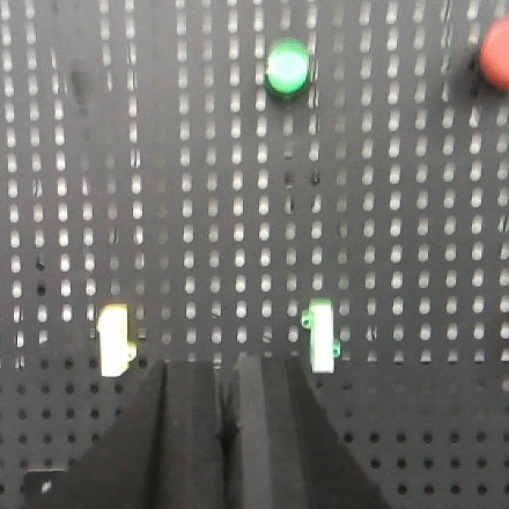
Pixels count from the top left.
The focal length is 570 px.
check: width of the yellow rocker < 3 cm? Yes.
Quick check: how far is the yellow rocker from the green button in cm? 18.9
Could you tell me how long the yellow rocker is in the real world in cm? 4.4
